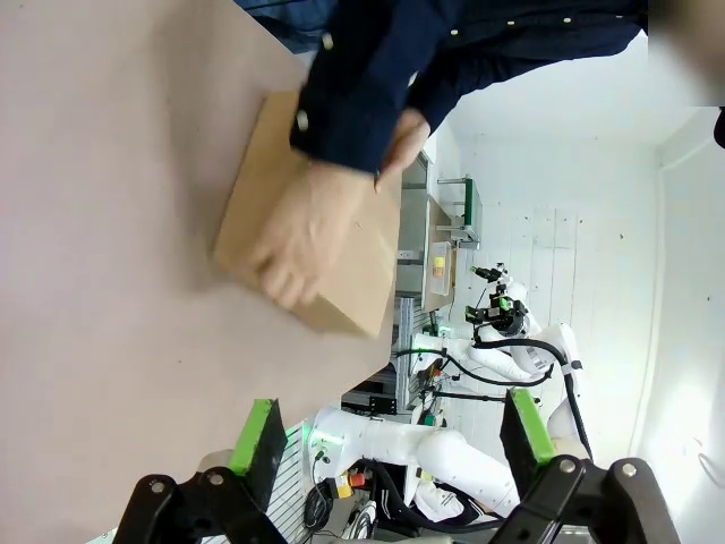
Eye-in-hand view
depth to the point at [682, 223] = 2.53 meters
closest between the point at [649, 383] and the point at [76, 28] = the point at [76, 28]
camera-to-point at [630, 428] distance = 2.95 meters
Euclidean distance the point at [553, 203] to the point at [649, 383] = 1.81 meters
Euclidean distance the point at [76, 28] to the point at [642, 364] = 3.88 meters
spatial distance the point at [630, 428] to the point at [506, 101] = 2.96 meters
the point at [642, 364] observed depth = 2.91 meters
